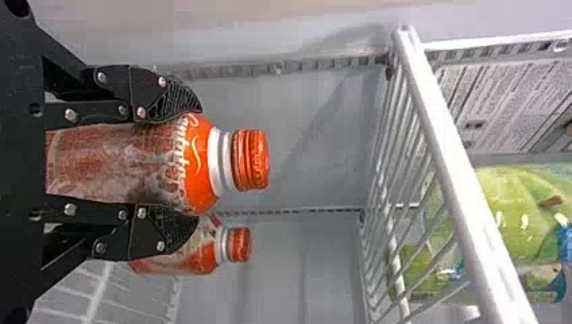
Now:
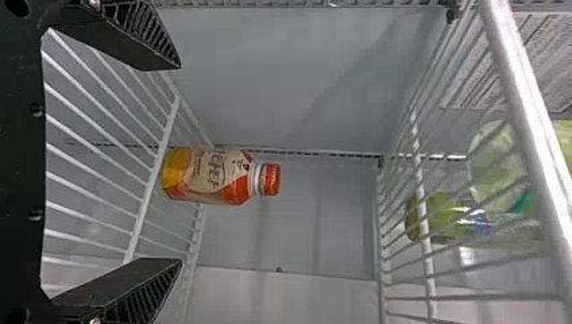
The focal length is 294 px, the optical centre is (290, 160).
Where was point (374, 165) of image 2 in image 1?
[356, 219]
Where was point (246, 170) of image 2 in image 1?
[212, 236]
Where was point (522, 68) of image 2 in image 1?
[441, 119]
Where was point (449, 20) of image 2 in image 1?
[388, 77]
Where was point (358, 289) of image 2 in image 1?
out of view
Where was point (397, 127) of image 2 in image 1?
[368, 178]
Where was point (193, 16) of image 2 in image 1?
hidden
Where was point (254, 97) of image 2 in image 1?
hidden
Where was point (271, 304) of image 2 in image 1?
out of view
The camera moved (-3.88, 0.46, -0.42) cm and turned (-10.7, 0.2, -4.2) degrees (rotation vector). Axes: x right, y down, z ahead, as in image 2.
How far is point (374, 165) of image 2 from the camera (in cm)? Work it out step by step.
Match in image 1: (356, 219)
Lens distortion: small
Corrected for the turn = (356, 219) rotated by (10.7, -0.2, 4.2) degrees = (351, 168)
Parallax in x = 351 - 374 = -23 px
Pixels from centre = 351 - 290 = 61 px
Depth = (focal length · move right - pixels from centre · move ahead) / parallax = (294 · (-3.88) - 61 · (-0.42)) / (-23) = (-1140.72 - (-25.62)) / (-23) = -1115.1 / (-23) = 48.5 cm
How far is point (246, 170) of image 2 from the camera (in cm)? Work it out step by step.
Match in image 1: (212, 236)
Lens distortion: small
Corrected for the turn = (212, 236) rotated by (10.7, -0.2, 4.2) degrees = (210, 174)
Parallax in x = 210 - 246 = -36 px
Pixels from centre = 210 - 290 = -80 px
Depth = (focal length · move right - pixels from centre · move ahead) / parallax = (294 · (-3.88) - (-80) · (-0.42)) / (-36) = (-1140.72 - 33.6) / (-36) = -1174.32 / (-36) = 32.6 cm
